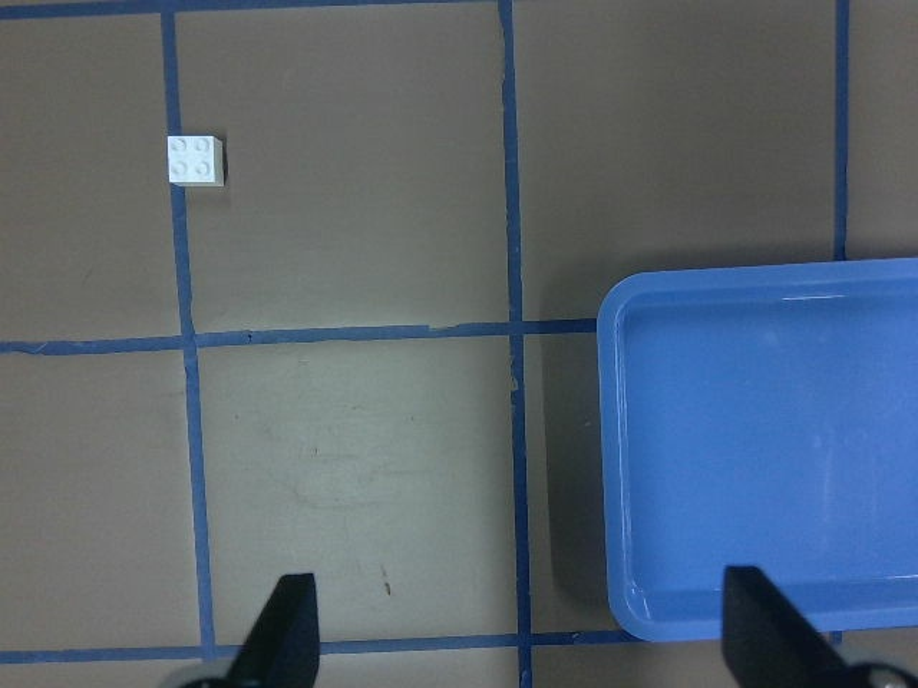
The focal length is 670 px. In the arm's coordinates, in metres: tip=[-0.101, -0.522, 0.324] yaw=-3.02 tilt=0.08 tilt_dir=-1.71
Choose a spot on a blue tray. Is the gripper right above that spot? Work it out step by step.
Blue tray: at (618, 429)
Where the gripper would land: (473, 408)
Gap right in the image ~ 0.101 m
Gap up in the image ~ -0.013 m
Image right, in the arm's axes = (cos(yaw), sin(yaw)) = (cos(-3.02), sin(-3.02)) = (-0.993, -0.121)
Image up, in the arm's axes = (-sin(yaw), cos(yaw)) = (0.121, -0.993)
Move = gap right * image right + gap up * image up = 0.101 * (-0.993, -0.121) + (-0.013) * (0.121, -0.993) = (-0.102, 0.001) m
Target = tip + move = (-0.101, -0.522) + (-0.102, 0.001) = (-0.203, -0.521) m
Distance to move = sqrt((-0.102)**2 + 0.001**2) = 0.102 m
Lined up (within 0.02 m)? 0.102 >= 0.02, so no
